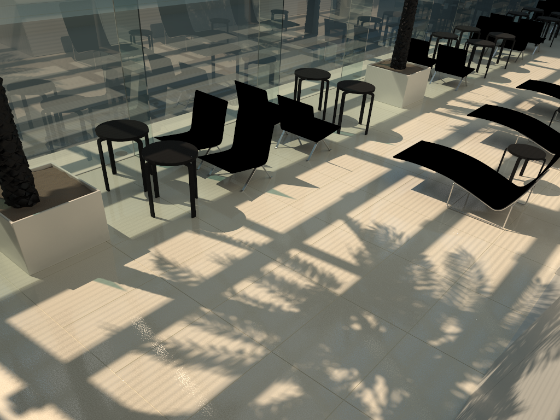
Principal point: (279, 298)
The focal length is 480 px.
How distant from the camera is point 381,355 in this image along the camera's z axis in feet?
14.8

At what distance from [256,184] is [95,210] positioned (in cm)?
250

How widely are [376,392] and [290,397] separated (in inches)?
29.9

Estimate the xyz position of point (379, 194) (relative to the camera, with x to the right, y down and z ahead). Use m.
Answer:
(1.46, -1.53, 7.00)

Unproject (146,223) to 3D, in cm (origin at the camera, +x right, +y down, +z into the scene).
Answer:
(-169, -95, 601)

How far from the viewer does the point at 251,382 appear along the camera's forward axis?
4.16 metres

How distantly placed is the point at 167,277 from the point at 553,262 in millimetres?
4661

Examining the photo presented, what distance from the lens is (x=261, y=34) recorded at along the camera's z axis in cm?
829

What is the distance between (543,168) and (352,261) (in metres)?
4.72

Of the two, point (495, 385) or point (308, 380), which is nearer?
point (495, 385)

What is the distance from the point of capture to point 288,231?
608 centimetres

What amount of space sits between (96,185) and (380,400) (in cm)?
496

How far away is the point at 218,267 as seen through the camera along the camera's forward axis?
540 centimetres

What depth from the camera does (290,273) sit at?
5.39 meters

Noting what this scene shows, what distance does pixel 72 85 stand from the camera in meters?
6.23

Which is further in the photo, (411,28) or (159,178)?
(411,28)

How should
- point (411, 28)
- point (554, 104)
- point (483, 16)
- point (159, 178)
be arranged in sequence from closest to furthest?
point (159, 178)
point (411, 28)
point (554, 104)
point (483, 16)

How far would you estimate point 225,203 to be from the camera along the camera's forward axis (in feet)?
21.4

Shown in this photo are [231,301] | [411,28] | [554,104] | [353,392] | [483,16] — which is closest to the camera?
[353,392]

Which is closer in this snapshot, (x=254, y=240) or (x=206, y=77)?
(x=254, y=240)

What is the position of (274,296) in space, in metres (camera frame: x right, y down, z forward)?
(-0.06, -0.03, 5.07)

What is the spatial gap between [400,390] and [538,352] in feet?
4.92

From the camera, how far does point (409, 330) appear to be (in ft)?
15.8
